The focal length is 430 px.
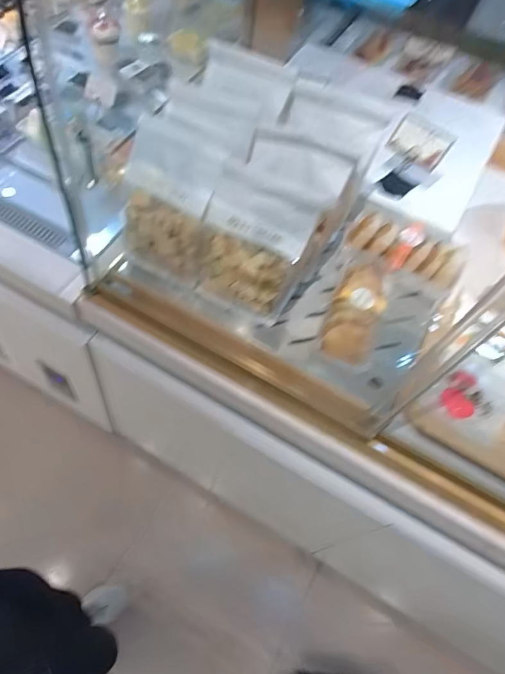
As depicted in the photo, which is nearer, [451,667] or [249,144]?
[249,144]

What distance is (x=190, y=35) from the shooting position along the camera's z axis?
50.57 inches

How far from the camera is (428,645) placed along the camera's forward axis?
108.9 cm

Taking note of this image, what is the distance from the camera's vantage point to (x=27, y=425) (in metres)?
1.286

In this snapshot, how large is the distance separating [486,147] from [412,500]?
2.139ft

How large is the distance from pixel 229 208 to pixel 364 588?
1.079 m

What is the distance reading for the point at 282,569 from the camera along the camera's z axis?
1.197m

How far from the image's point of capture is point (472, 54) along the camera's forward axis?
4.149 ft

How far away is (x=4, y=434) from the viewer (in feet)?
4.103

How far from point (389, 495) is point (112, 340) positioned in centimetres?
56.1

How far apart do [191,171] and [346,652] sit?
3.940ft

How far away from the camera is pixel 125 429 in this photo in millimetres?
1326

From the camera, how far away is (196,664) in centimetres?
96.9

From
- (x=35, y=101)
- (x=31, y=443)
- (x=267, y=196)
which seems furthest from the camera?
(x=31, y=443)

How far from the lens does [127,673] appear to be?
36.58 inches

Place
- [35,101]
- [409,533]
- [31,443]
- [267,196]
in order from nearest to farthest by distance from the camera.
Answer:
1. [267,196]
2. [409,533]
3. [35,101]
4. [31,443]

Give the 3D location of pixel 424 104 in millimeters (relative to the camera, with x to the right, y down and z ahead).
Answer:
(319, -435, 988)

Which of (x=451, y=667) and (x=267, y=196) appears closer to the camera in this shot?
(x=267, y=196)

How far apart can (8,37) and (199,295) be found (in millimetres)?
1031

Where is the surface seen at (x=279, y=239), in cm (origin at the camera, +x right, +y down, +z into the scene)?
(2.8, -11.9, 60.8)

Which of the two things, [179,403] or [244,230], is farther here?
[179,403]

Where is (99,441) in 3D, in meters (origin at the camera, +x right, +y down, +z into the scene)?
(-0.498, 0.340, 1.304)

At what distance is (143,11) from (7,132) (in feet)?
1.707
